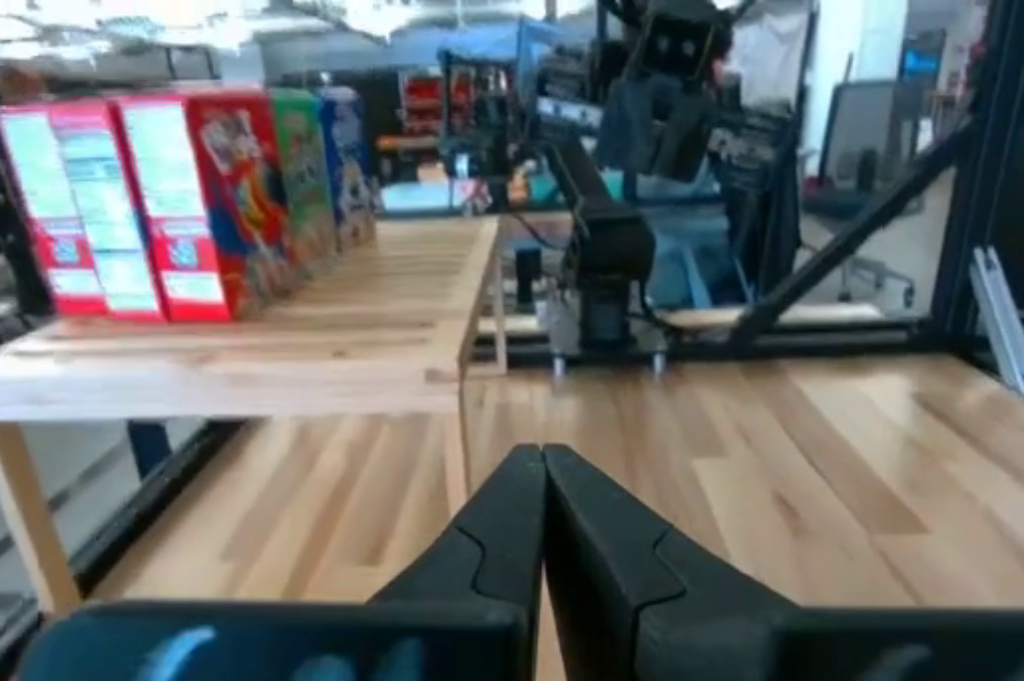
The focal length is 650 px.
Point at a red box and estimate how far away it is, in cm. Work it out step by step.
Pixel: (60, 247)
Edge pixels: (20, 107), (81, 315)
Span in pixels = √((81 - 20)² + (315 - 107)²) = 217 px
Physical span ≈ 11.7 cm
Depth = focal length · physical span / span in pixels = 650 · 11.7 / 217 = 35.0 cm
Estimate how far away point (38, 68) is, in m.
3.992
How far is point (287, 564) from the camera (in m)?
0.426
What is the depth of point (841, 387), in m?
0.623
